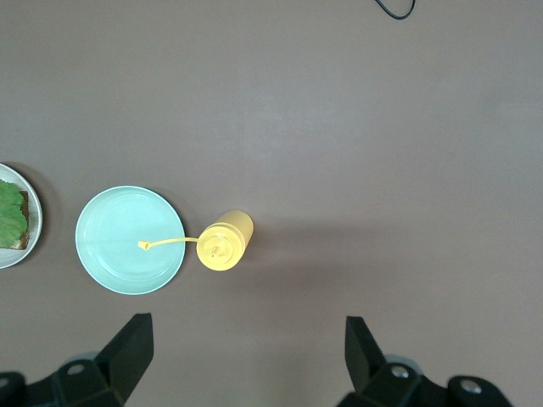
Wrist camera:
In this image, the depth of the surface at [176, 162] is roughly 58.9 cm.
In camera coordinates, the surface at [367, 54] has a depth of 56.3 cm.
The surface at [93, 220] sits 58.9 cm from the camera.
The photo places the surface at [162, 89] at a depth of 57.6 cm.
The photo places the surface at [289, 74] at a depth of 56.8 cm.
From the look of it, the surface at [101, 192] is 57.2 cm from the camera.
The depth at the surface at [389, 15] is 55.5 cm.
